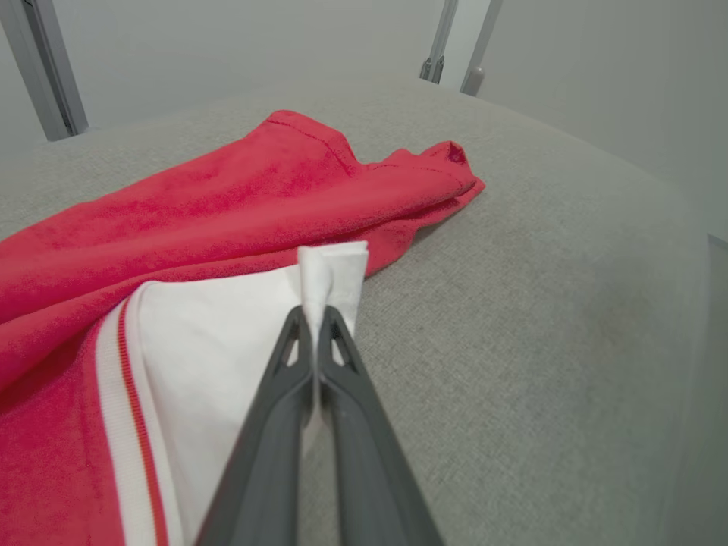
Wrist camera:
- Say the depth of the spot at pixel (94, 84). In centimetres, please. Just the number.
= 50.5
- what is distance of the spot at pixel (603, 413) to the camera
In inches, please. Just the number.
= 7.5
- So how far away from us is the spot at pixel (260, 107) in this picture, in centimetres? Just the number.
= 38.2
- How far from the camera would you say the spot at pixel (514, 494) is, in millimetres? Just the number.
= 150
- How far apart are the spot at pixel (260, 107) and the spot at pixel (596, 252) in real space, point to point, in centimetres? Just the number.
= 33.4
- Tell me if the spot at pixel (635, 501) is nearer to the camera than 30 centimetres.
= yes
